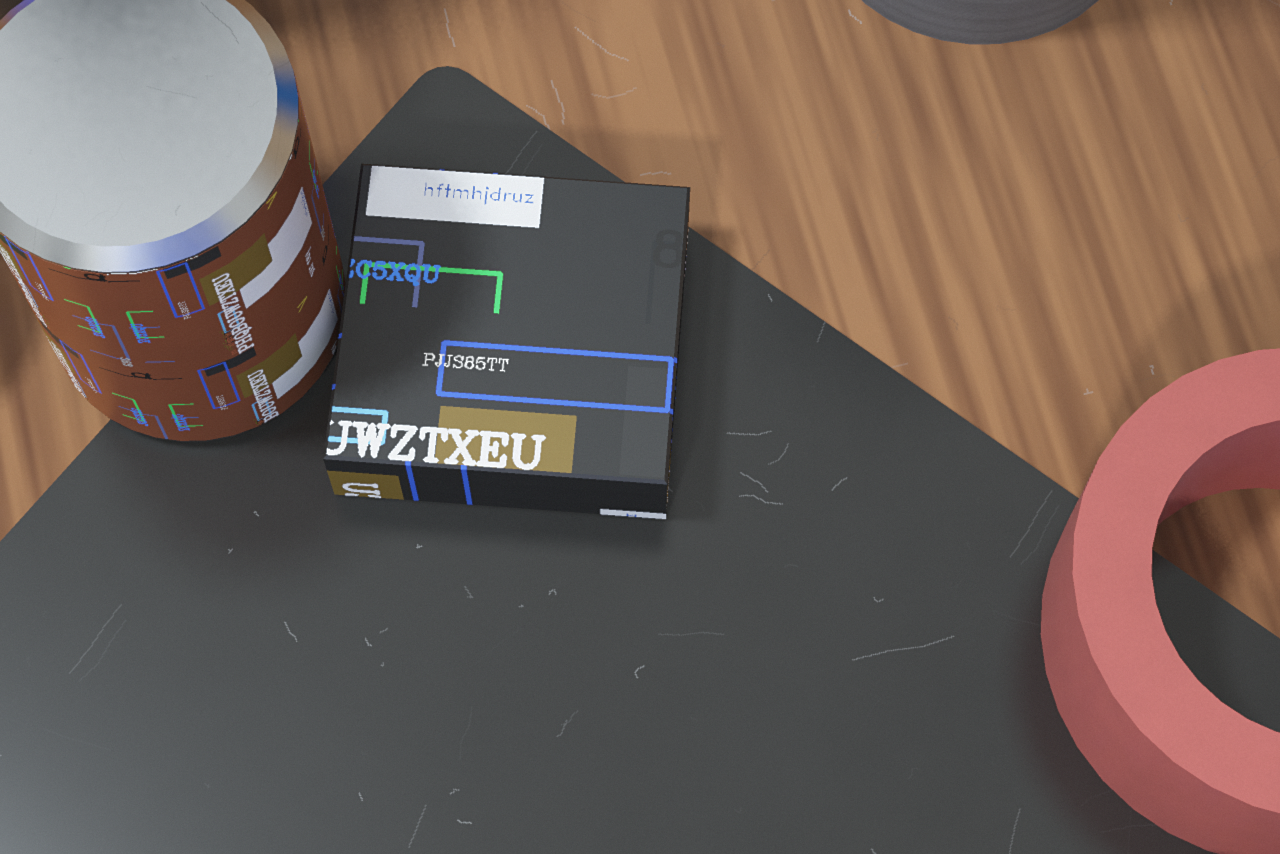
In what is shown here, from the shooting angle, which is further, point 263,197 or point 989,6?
point 989,6

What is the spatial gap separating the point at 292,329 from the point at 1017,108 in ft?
0.663

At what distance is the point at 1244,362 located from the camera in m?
0.598

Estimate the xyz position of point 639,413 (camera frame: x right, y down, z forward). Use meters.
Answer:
(0.000, -0.003, 0.615)

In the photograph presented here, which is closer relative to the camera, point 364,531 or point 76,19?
point 76,19

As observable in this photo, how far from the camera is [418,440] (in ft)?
2.010

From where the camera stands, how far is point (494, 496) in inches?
24.71

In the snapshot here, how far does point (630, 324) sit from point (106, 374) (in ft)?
0.408

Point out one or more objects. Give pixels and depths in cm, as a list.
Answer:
- box (509,341): 62.2 cm

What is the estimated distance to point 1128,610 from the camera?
0.577 metres

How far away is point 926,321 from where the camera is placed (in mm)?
654

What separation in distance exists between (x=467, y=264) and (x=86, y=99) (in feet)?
0.370

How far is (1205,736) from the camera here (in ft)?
1.859

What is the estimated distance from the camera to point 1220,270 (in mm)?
659

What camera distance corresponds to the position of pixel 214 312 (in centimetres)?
57.1

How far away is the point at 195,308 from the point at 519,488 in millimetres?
97

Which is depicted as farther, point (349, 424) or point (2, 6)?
point (2, 6)

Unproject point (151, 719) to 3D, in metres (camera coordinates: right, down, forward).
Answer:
(-0.116, 0.070, 0.616)
